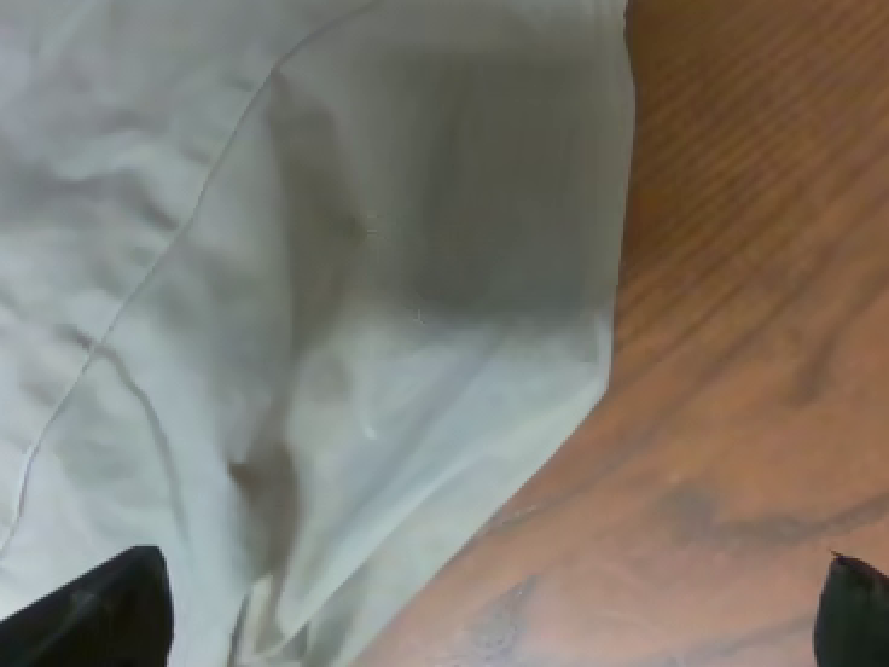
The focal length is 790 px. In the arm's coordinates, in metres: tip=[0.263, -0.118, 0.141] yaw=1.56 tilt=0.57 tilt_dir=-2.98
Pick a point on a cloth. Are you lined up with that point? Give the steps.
Cloth: pixel (208, 334)
Going straight down, the gripper lands at: (548, 508)
Offset right in the picture ≈ -0.112 m
Offset up in the picture ≈ 0.054 m
Picture right, in the arm's axes = (cos(yaw), sin(yaw)) = (cos(1.56), sin(1.56)) = (0.011, 1.000)
Picture up, in the arm's axes = (-sin(yaw), cos(yaw)) = (-1.000, 0.011)
Move = offset right × picture right + offset up × picture up = -0.112 × (0.011, 1.000) + 0.054 × (-1.000, 0.011) = (-0.055, -0.111) m
New position = tip + move = (0.263, -0.118) + (-0.055, -0.111) = (0.208, -0.229) m
Distance to move = √((-0.055)² + (-0.111)²) = 0.124 m
Lined up (within 0.02 m)? 0.124 ≥ 0.02, so no
